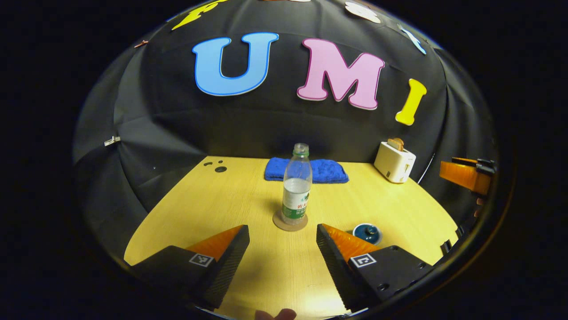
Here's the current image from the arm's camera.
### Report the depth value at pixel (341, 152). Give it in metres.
0.640 m

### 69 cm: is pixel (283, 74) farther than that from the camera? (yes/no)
no

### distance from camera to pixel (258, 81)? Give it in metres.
0.406 m

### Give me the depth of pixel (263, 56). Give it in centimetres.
34.6 cm

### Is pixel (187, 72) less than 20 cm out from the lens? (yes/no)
no

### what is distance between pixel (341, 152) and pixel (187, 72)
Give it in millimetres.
795 mm

